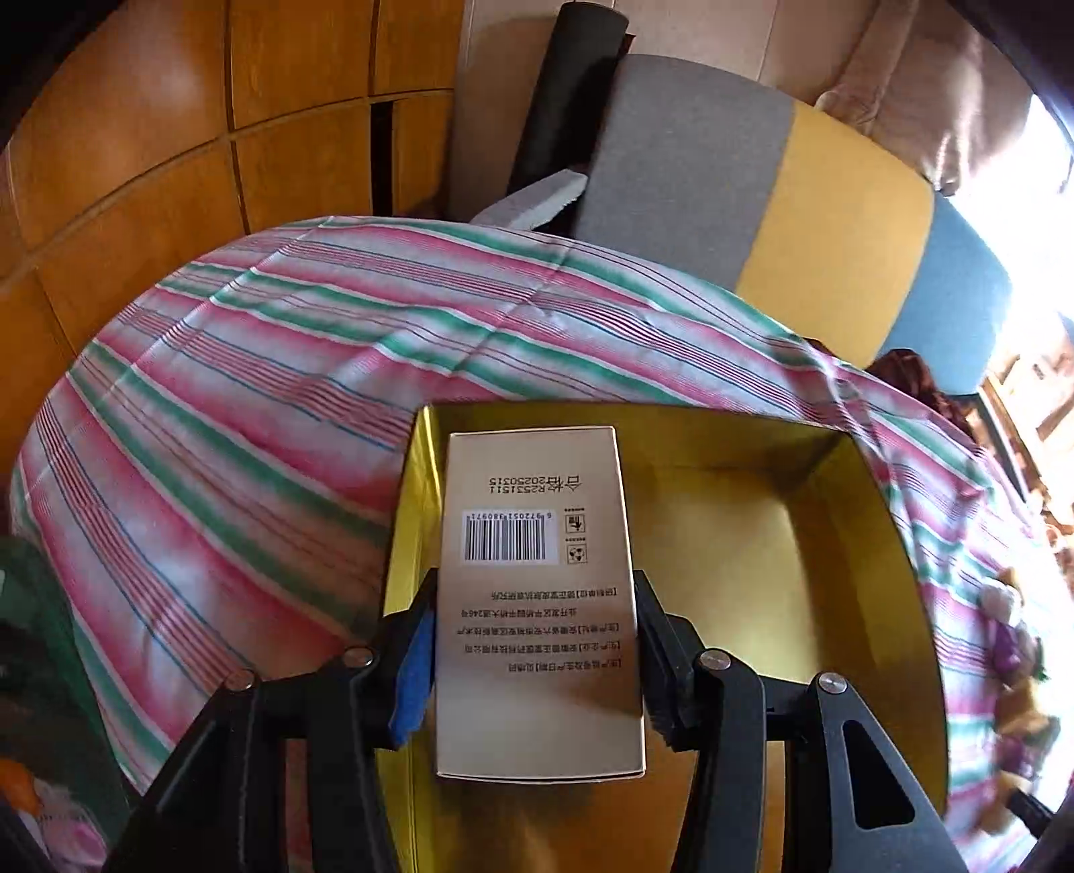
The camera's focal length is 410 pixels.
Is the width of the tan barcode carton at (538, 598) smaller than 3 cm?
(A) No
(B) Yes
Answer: (A)
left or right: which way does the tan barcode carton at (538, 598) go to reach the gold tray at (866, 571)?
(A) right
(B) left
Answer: (A)
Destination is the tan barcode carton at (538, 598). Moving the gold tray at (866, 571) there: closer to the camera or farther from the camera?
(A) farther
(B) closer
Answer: (B)
